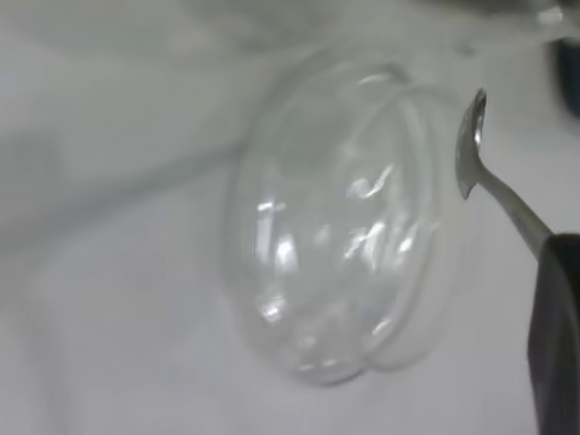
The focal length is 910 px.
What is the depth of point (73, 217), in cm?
19.0
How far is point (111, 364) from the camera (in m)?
0.20
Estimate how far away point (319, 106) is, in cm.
25.2
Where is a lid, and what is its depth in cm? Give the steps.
Position in the image: (344, 211)
Opposite edges: (341, 382), (348, 59)
Apparent size = √((348 − 341)² + (382 − 59)²) = 323 px
Physical size ≈ 9.6 cm
Distance = focal length × physical size / apparent size = 910 × 9.6 / 323 = 27.0 cm
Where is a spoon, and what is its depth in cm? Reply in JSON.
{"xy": [473, 174], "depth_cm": 32.7}
